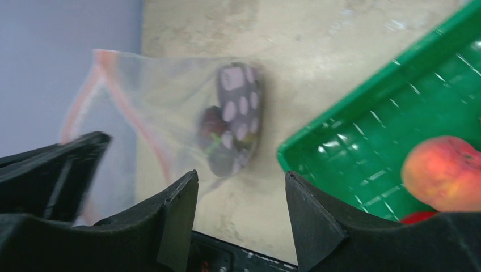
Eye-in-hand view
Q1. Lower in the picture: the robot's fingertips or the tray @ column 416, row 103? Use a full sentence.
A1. In the picture, the robot's fingertips appear lower than the tray @ column 416, row 103.

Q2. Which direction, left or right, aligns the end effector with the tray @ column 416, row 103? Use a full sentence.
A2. For alignment with the tray, the direction of travel is right.

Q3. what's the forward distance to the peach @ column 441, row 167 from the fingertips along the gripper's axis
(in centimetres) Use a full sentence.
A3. The axial distance from the jaws to the peach @ column 441, row 167 is 5.4 centimetres.

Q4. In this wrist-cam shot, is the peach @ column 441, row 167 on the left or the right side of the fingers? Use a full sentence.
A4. The side of the gripper that the peach @ column 441, row 167 is on is the right.

